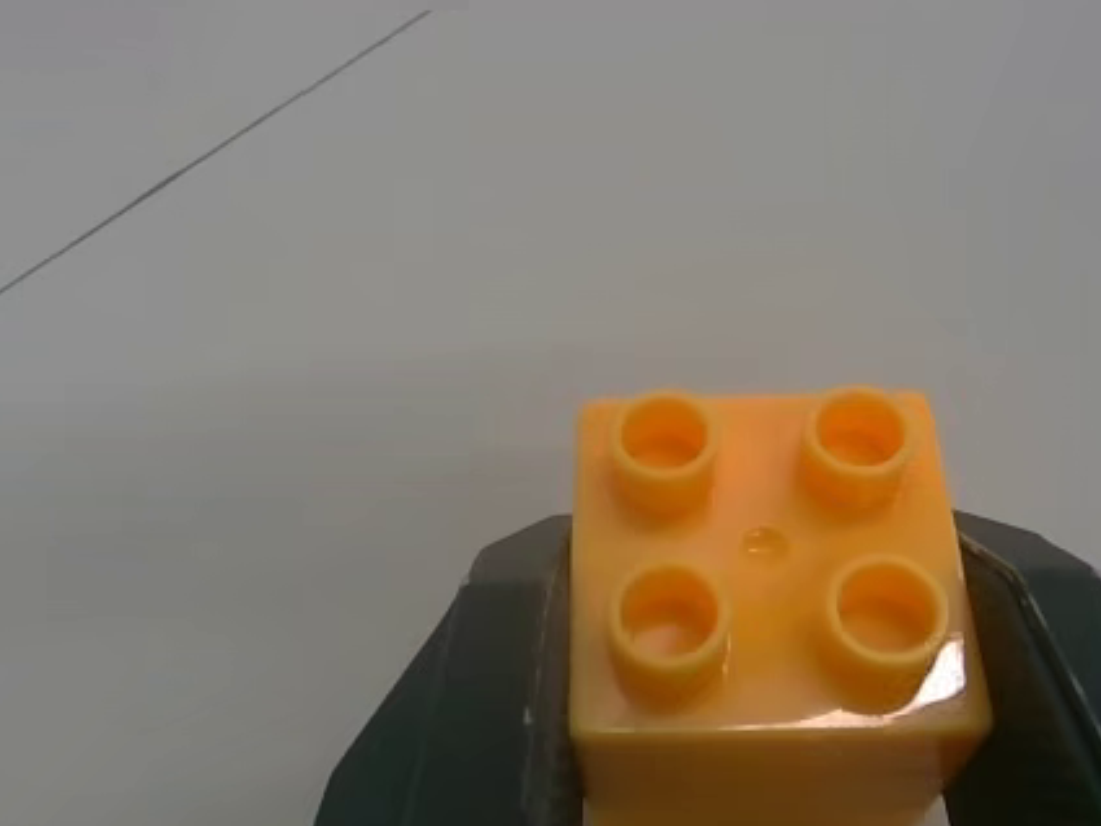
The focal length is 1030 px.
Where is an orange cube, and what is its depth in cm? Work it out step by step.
Pixel: (768, 625)
Opposite edges: (573, 621), (970, 621)
Span in pixels = 970 − 573 = 397 px
Real span ≈ 3.0 cm
Depth = focal length × real span / span in pixels = 1030 × 3.0 / 397 = 7.8 cm
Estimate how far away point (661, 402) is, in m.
0.085
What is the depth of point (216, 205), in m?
0.166
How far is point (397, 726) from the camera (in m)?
0.065
